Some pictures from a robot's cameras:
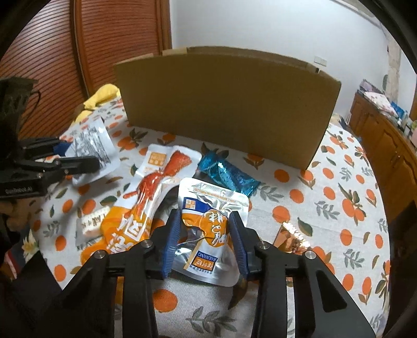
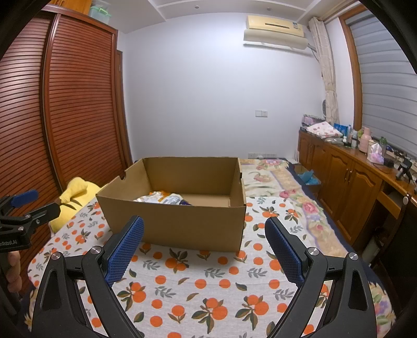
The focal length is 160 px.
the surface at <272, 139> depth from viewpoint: 2088 mm.
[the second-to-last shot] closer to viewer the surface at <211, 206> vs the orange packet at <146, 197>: The surface at <211, 206>.
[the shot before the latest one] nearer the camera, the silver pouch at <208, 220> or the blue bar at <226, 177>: The silver pouch.
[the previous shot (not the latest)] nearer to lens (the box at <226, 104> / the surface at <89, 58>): The box at <226, 104>.
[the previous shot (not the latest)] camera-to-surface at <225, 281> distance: 97 mm.
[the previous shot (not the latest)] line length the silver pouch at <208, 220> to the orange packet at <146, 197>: 65 mm.
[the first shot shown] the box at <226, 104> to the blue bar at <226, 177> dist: 82 mm.
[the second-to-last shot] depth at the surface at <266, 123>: 164 mm.
